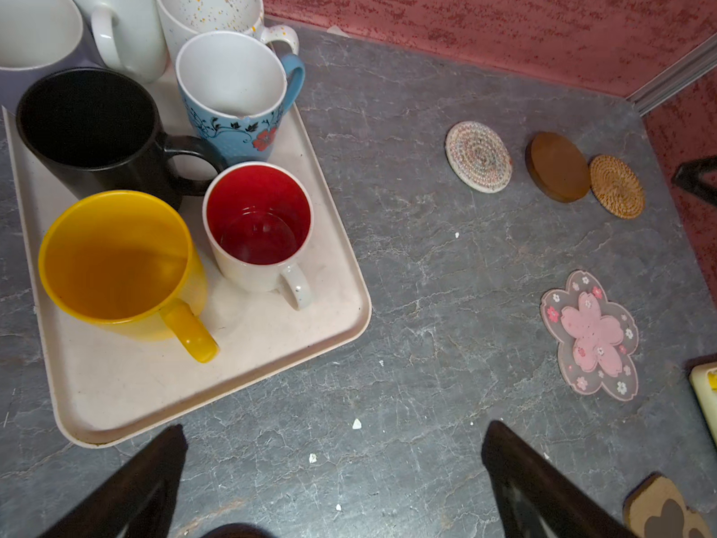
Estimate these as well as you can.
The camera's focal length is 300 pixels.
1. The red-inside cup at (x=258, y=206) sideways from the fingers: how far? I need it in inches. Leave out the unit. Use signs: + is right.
-2.8
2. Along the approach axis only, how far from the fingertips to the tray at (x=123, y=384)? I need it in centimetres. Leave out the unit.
12.2
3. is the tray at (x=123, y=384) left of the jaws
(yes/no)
Yes
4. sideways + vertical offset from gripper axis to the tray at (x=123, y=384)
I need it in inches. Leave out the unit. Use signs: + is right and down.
(-6.7, 4.1)
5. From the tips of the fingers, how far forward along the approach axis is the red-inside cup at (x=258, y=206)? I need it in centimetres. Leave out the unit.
23.2
